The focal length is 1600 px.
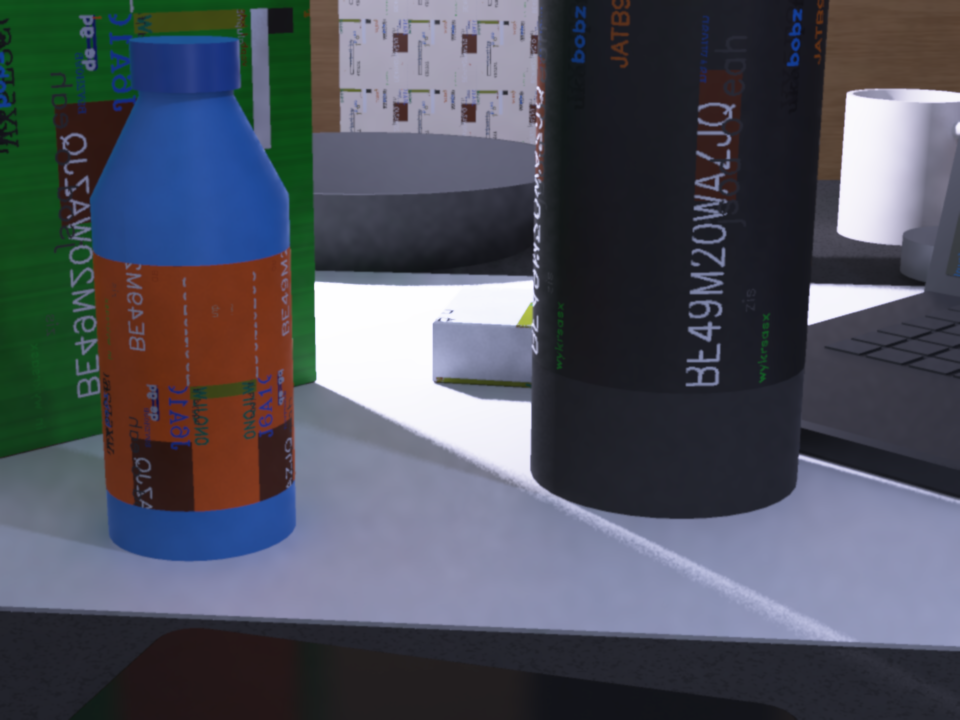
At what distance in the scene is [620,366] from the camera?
18.90 inches

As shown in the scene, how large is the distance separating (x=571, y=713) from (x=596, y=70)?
195 mm

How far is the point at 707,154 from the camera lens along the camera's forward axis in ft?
1.506

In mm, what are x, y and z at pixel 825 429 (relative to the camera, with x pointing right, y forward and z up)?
(117, 540, -23)

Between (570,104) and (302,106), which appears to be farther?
(302,106)

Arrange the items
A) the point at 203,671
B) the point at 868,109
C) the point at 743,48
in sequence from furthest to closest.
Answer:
the point at 868,109
the point at 743,48
the point at 203,671

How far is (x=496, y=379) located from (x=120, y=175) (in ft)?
0.733

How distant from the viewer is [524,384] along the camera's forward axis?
622 mm

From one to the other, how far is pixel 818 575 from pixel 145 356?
0.196 metres

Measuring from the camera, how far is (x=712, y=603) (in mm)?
429

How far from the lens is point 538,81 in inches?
19.41

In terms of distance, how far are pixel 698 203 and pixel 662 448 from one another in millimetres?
75

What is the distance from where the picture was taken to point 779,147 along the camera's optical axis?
46.7cm

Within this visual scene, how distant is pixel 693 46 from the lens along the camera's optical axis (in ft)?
1.479

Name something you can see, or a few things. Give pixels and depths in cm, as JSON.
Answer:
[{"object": "bottle", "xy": [193, 315], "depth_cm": 43.4}]

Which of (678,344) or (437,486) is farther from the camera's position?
(437,486)

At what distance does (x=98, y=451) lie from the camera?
545mm

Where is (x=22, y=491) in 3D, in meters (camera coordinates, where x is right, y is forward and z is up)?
(-0.145, 0.507, -0.042)
